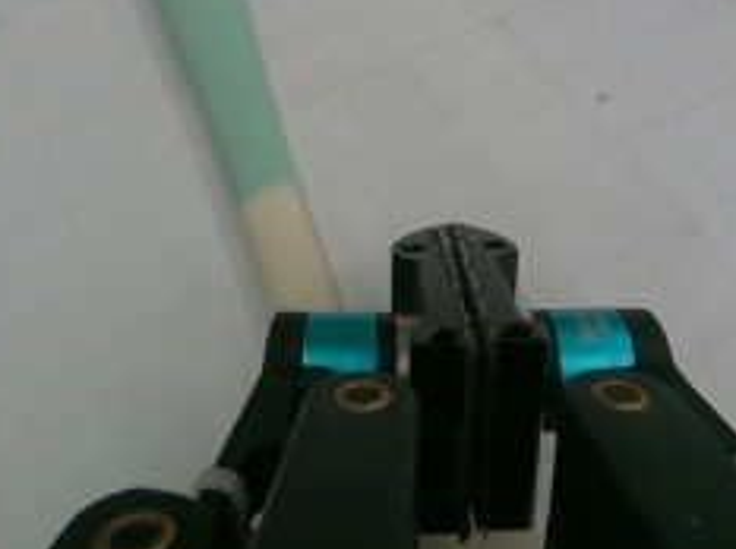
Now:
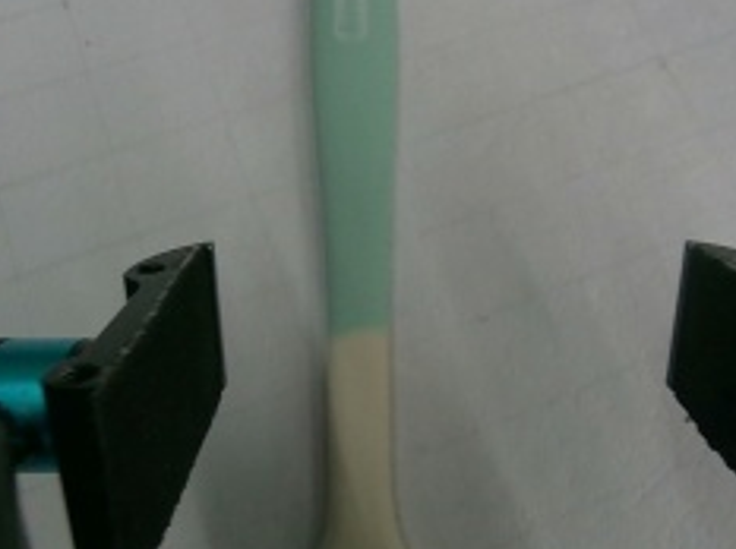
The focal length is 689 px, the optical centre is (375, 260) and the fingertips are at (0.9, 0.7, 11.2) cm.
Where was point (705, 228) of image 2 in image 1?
[568, 166]
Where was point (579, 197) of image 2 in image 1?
[423, 155]
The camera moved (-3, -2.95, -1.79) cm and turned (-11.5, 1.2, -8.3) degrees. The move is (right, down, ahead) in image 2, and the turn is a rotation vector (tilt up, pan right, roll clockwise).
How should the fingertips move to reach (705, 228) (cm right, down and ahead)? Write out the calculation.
In image 1: (568, 166)
Lens distortion: small
With the camera's turn undone = (568, 166) rotated by (11.5, -1.2, 8.3) degrees = (583, 50)
Parallax in y = 50 - 228 = -178 px
Pixels from centre = 50 - 260 = -210 px
Depth = (focal length * move down - pixels from centre * move ahead) / parallax = (689 * (-2.95) - (-210) * (-1.79)) / (-178) = (-2032.55 - 375.9) / (-178) = -2408.45 / (-178) = 13.5 cm
Right of the camera = (x - centre x) * depth / focal length = (705 - 375) * 13.5 / 689 = 6.5 cm
Down from the camera = (y - centre y) * depth / focal length = (228 - 260) * 13.5 / 689 = -0.6 cm
From the fingertips = (right, down, depth) - fingertips = (6.5, -0.6, 13.5) - (0.9, 0.7, 11.2) = (5.6, -1.3, 2.3) cm
If I closed now, would that point be between the fingertips? no
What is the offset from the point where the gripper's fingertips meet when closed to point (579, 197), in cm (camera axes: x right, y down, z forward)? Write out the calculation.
In image 1: (423, 155)
Lens distortion: small
With the camera's turn undone = (423, 155) rotated by (11.5, -1.2, 8.3) degrees = (436, 15)
Parallax in y = 15 - 197 = -182 px
Pixels from centre = 15 - 260 = -245 px
Depth = (focal length * move down - pixels from centre * move ahead) / parallax = (689 * (-2.95) - (-245) * (-1.79)) / (-182) = (-2032.55 - 438.55) / (-182) = -2471.1 / (-182) = 13.6 cm
Right of the camera = (x - centre x) * depth / focal length = (579 - 375) * 13.6 / 689 = 4.0 cm
Down from the camera = (y - centre y) * depth / focal length = (197 - 260) * 13.6 / 689 = -1.2 cm
From the fingertips = (right, down, depth) - fingertips = (4.0, -1.2, 13.6) - (0.9, 0.7, 11.2) = (3.1, -1.9, 2.4) cm
If I closed now, would that point be between the fingertips? no
